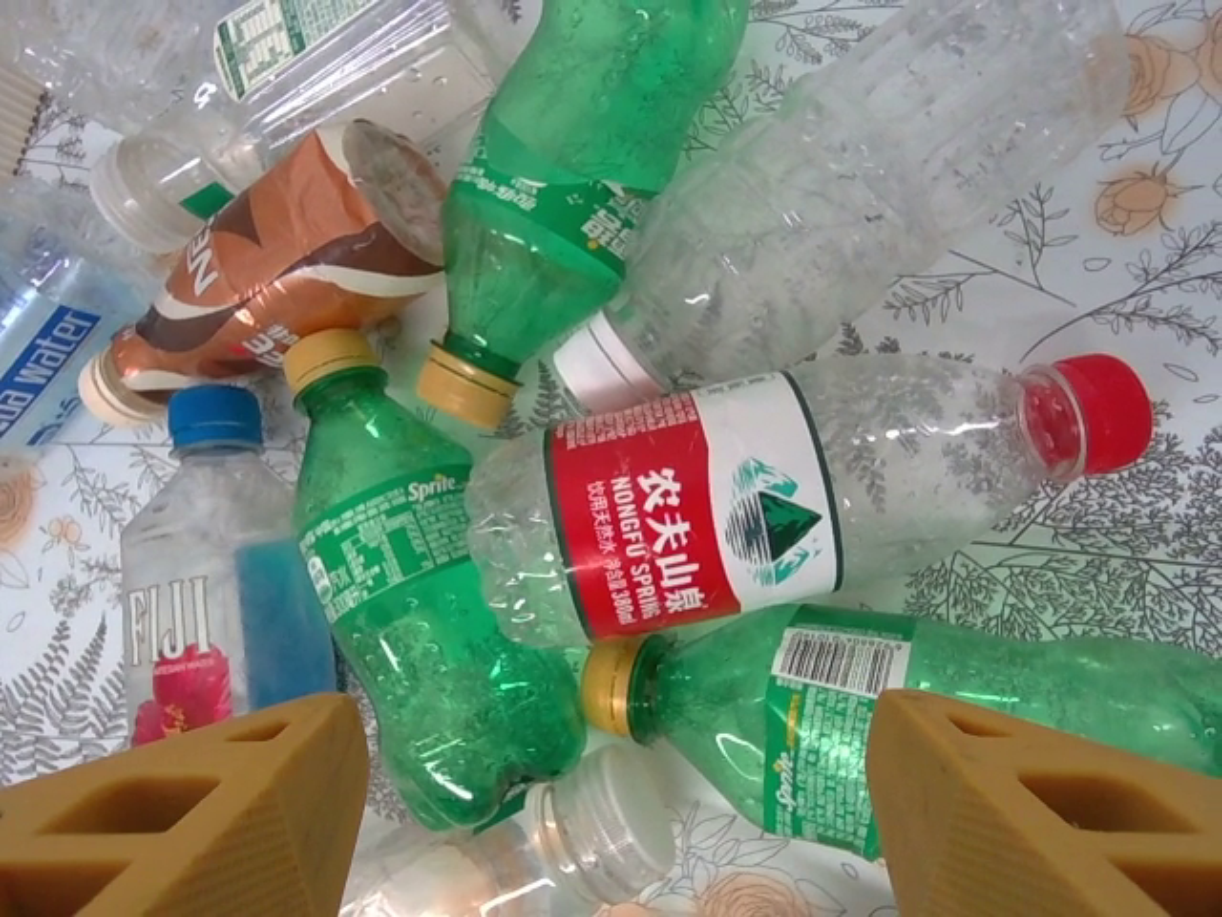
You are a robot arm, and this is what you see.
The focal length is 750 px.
Query: When the blue cap near (205, 411) is pulled away from the green Sprite bottle near (592, 113), which side of the blue cap near (205, 411) goes first, right or left?
Result: left
Query: Which has less clearance from the photo's bottom edge, the green Sprite bottle near (592, 113) or the blue cap near (205, 411)?
Result: the blue cap
Query: If a robot used the green Sprite bottle near (592, 113)'s position as its estimate of where the blue cap near (205, 411) is, which way would that estimate be off in the image, right or left?
Result: right
